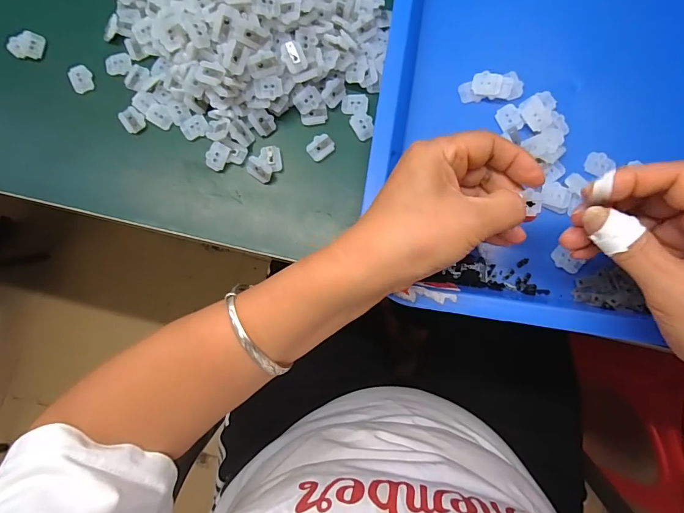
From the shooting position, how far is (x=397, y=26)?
0.303 m

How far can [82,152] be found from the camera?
33.7 cm

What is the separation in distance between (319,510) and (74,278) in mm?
1201

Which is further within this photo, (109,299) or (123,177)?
(109,299)

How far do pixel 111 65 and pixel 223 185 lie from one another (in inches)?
5.83

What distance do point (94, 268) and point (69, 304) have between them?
0.128m

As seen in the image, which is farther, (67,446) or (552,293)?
(552,293)

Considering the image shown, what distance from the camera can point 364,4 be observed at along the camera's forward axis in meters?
0.321

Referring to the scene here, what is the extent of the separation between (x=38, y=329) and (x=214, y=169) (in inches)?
45.57

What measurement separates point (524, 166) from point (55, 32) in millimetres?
407

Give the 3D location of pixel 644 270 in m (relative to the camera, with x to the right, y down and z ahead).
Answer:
(0.157, 0.007, 0.206)

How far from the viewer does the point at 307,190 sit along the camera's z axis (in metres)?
0.318

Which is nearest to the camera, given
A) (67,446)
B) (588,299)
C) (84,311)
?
(67,446)

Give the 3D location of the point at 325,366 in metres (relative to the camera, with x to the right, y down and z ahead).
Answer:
(-0.024, 0.160, 0.578)

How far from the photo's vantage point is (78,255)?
1143 millimetres

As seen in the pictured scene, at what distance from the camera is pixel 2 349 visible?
113.2 cm

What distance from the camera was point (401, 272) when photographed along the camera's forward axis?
0.216m

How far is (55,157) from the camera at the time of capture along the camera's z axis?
1.111 feet

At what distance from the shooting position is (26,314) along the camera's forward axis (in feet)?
3.634

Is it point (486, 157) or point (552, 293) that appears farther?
point (552, 293)

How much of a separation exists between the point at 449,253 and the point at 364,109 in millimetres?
166

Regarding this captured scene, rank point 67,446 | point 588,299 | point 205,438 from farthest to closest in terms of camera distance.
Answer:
point 205,438 > point 588,299 > point 67,446

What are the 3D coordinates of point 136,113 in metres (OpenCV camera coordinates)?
(-0.172, -0.119, 0.330)
